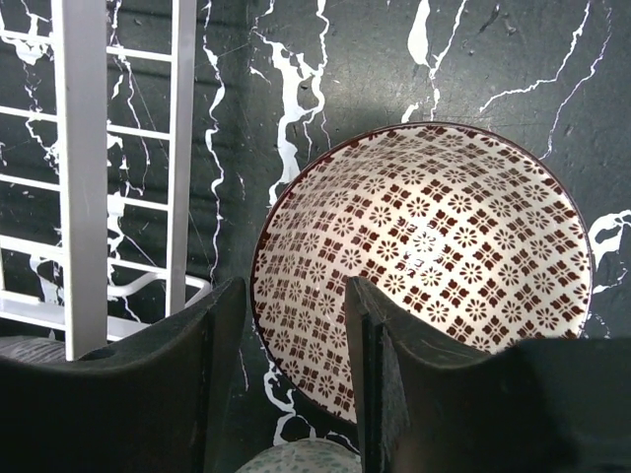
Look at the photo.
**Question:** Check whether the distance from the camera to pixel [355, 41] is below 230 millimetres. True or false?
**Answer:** True

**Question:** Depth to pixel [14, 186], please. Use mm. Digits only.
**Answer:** 205

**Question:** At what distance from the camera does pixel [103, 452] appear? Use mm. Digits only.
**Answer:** 55

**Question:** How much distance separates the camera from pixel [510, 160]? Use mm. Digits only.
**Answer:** 121

